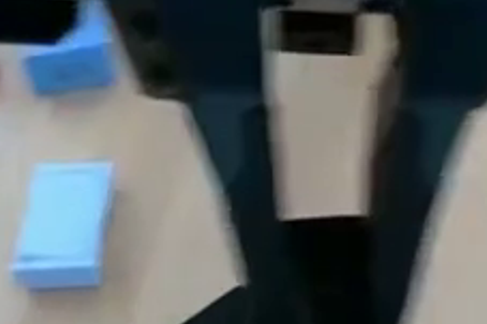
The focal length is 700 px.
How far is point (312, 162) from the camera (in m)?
0.36
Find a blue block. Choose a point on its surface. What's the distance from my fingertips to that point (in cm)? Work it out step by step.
Where the fingertips would meet: pixel (395, 316), depth: about 10.9 cm
Blue block: pixel (61, 241), depth: about 30.4 cm
Ahead = object depth - fingertip depth = 30.4 - 10.9 = 19.5 cm
Right of the fingertips: about -12.7 cm
Down from the fingertips: about 0.1 cm
Distance = sqrt(ahead^2 + right^2 + down^2) = sqrt(19.5^2 + (-12.7)^2 + 0.1^2) = 23.3 cm
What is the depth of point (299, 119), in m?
0.38
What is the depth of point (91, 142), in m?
0.36
